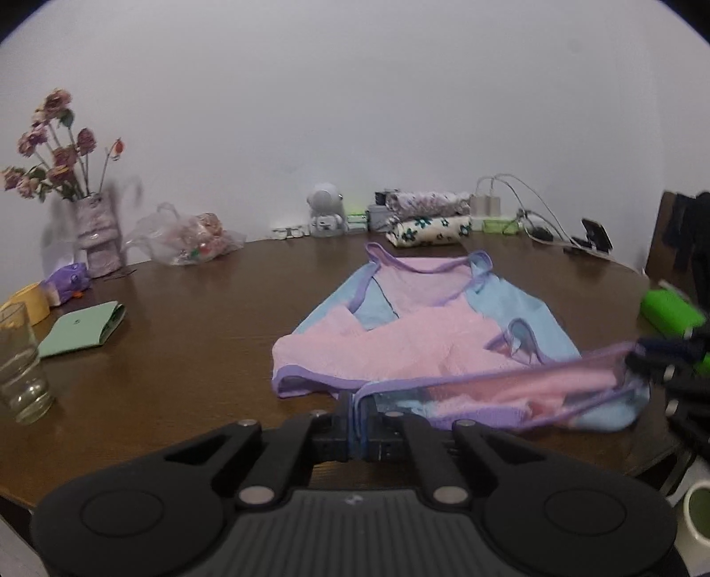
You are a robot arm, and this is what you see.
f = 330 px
Q1. Does the camera see the point at (104,421) at a greater distance than the point at (213,152)? Return a boolean.
A1. false

Q2. I'd like to know the distance between the brown wooden table at (178,346) and the point at (491,463).
A2. Around 345 mm.

Q3. Check whether the camera can see a small white robot toy. Return a boolean.
A3. true

